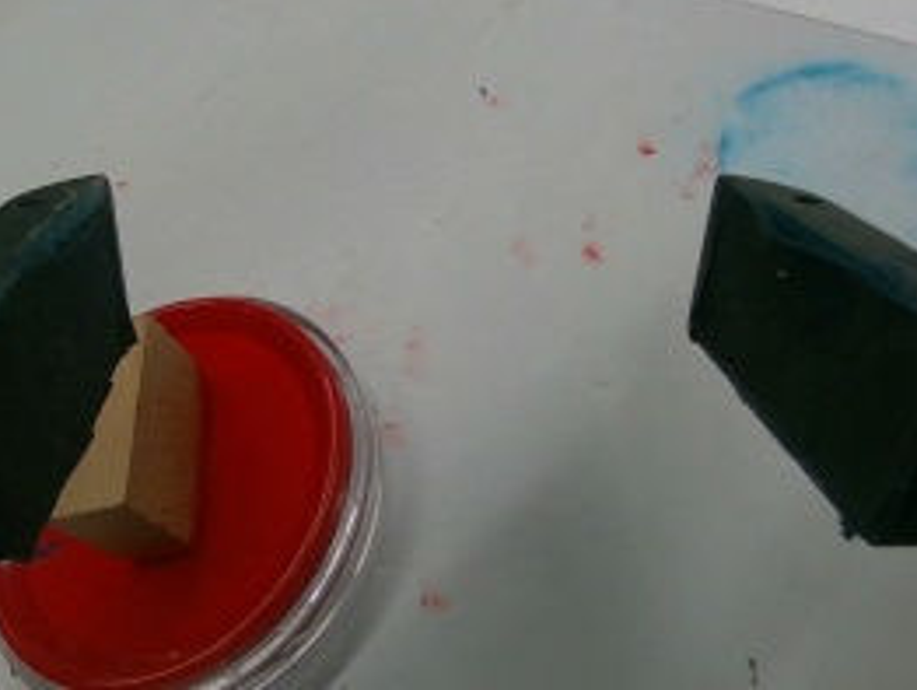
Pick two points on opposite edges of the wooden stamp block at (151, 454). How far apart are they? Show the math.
Physical size ≈ 3.7 cm
Opposite edges: (110, 553), (192, 359)
Size in the image = √((192 − 110)² + (553 − 359)²) = 211 px
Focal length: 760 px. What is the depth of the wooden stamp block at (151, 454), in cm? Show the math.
Depth = focal length × physical size / size in the image = 760 × 3.7 / 211 = 13.3 cm
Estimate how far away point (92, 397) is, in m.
0.10
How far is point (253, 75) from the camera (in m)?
0.23
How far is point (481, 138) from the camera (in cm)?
18.5
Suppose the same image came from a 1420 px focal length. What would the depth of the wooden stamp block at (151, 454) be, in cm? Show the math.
Depth = focal length × physical size / size in the image = 1420 × 3.7 / 211 = 24.9 cm
